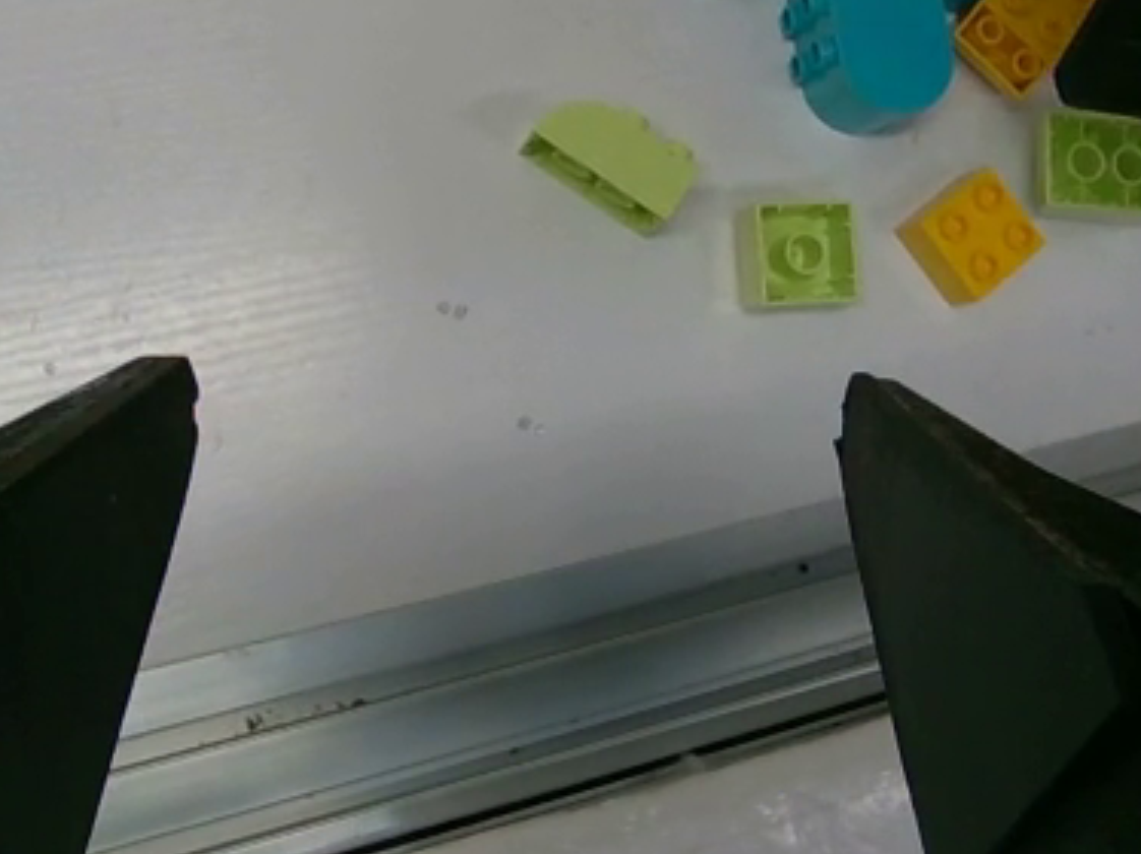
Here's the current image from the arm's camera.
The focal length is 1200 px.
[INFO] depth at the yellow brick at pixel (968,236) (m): 0.37
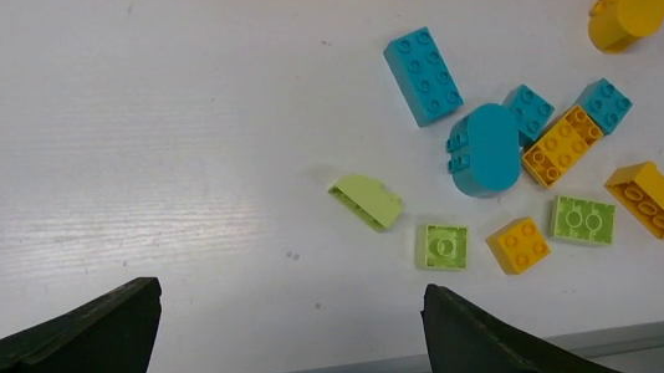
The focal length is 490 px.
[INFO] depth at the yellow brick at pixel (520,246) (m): 0.35
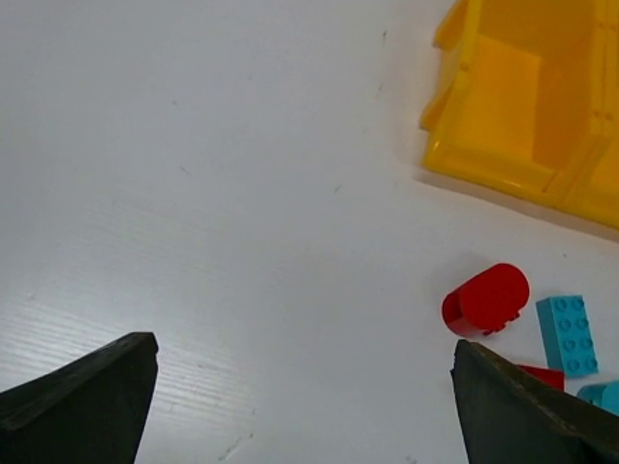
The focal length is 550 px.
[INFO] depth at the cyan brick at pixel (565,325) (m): 0.43
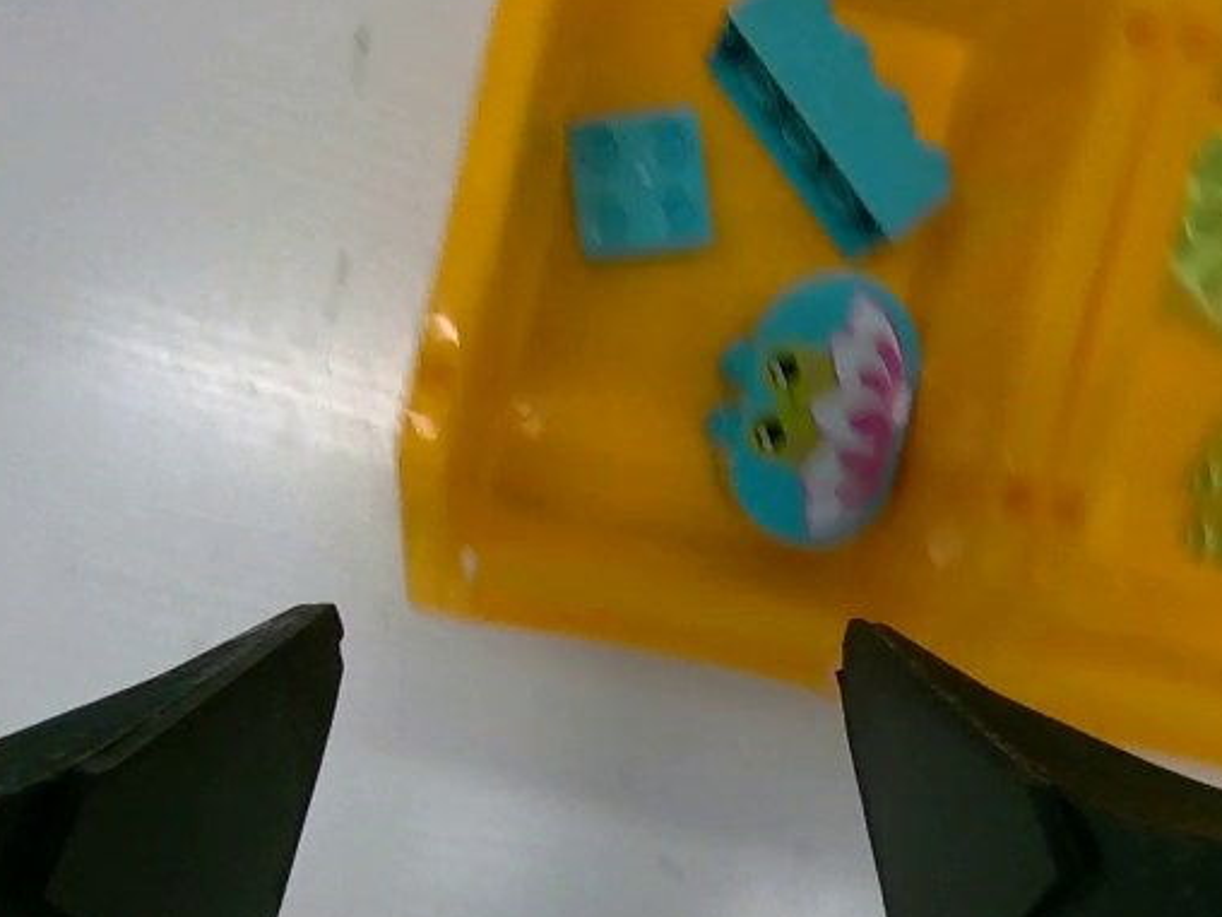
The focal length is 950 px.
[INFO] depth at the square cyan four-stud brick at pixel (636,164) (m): 0.23
